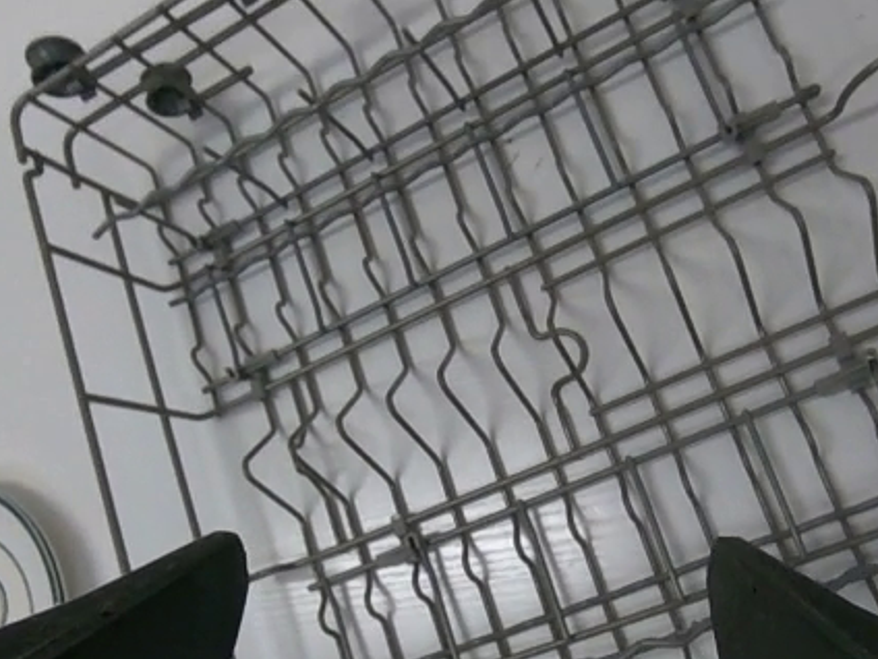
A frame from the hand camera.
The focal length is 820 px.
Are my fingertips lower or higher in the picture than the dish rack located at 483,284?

lower

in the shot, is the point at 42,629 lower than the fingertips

yes

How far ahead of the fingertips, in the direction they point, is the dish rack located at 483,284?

0.255 metres

